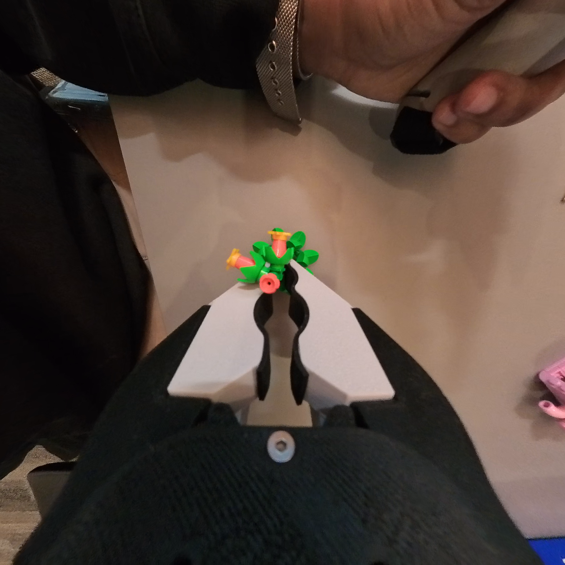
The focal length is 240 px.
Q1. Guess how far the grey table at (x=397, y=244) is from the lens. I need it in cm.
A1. 18.3 centimeters

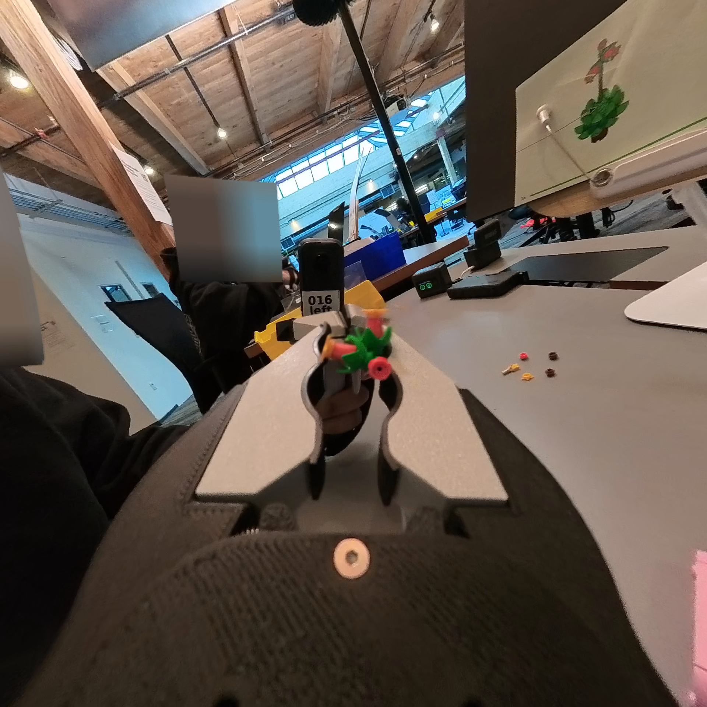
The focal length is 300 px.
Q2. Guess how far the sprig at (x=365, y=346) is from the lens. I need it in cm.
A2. 11.4 centimeters

